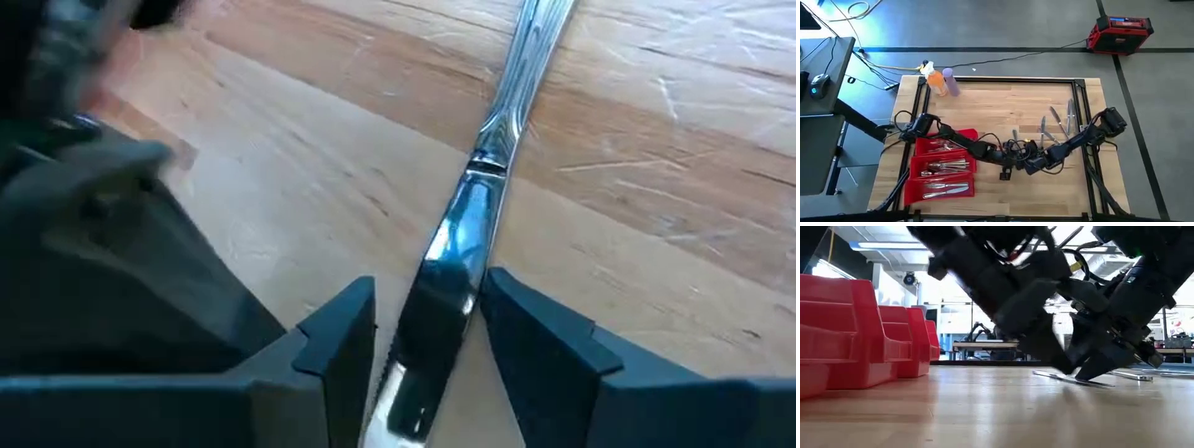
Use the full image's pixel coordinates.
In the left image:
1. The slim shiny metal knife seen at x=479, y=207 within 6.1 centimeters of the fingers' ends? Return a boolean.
True
